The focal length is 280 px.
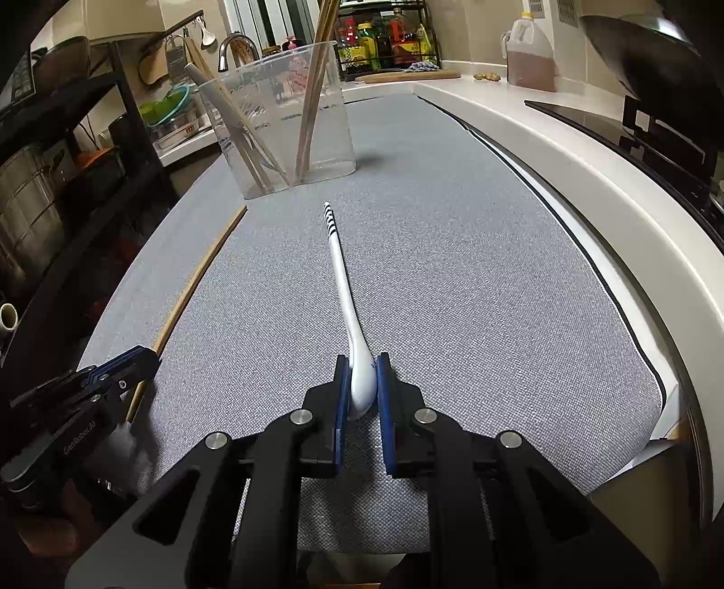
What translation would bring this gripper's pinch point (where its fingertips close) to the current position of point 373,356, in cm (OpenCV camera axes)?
(0.4, -0.7, 0.6)

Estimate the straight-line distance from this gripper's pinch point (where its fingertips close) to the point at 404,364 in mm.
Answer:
20

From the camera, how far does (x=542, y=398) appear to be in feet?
0.334

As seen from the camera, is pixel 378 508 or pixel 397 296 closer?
pixel 378 508

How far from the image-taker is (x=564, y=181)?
166 mm

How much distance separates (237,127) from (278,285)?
19.9cm

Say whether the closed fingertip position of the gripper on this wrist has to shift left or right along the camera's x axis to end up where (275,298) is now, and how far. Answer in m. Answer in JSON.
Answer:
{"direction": "left", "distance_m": 0.058}

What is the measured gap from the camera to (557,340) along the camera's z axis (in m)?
0.119

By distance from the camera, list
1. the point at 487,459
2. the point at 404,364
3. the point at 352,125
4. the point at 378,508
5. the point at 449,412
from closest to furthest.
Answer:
the point at 487,459
the point at 378,508
the point at 449,412
the point at 404,364
the point at 352,125

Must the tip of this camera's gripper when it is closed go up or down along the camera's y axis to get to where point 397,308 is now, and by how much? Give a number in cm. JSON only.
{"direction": "up", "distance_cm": 3.0}

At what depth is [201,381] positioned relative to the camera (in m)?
0.142

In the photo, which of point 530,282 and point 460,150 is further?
point 460,150

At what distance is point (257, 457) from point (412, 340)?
0.097 m

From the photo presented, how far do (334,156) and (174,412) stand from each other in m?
0.281

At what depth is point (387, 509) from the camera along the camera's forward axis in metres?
0.086

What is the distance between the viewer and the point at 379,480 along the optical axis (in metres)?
0.095

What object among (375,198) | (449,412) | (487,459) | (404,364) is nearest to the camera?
(487,459)

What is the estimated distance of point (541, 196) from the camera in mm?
199

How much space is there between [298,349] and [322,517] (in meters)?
0.088

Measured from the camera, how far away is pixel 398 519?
0.082 m

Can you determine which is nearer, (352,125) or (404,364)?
(404,364)

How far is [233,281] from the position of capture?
0.648ft

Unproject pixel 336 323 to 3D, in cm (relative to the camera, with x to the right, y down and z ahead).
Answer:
(-1.4, 1.5, 15.4)

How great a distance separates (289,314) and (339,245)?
0.210ft

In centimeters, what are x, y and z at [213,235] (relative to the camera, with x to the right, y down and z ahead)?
(-15.5, -6.3, 25.7)

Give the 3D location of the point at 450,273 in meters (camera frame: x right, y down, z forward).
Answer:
(0.054, -0.014, 0.163)

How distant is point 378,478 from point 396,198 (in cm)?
21.2
